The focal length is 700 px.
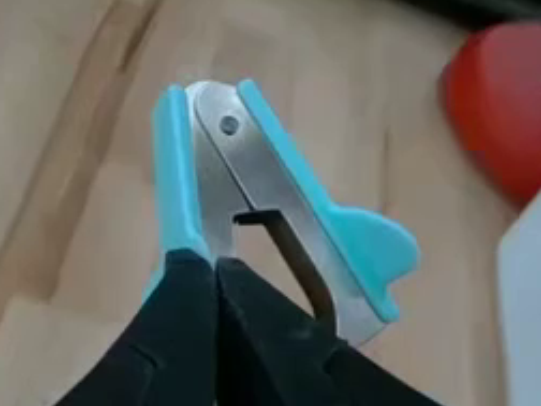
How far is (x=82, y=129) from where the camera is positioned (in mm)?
285

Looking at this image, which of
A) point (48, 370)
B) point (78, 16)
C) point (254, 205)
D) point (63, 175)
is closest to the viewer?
point (254, 205)

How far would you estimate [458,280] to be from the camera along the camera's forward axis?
1.035 ft

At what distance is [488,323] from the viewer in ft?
1.000

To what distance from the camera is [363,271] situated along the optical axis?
132 millimetres

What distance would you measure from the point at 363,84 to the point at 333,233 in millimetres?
256

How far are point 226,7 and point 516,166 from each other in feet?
0.542

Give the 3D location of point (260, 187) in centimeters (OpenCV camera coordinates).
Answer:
(-0.2, -0.3, 13.3)

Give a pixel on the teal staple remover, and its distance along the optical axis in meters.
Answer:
(252,213), 0.131 meters

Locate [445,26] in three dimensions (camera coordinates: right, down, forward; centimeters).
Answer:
(10.4, -10.7, 44.1)

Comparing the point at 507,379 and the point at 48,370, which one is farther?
the point at 507,379

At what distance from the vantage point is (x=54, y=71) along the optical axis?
11.75 inches

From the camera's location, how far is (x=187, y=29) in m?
0.352

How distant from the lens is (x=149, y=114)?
12.00 inches

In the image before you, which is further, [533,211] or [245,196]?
[533,211]

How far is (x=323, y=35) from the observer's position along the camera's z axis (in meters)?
0.391

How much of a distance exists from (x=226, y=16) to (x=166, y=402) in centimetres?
33.0
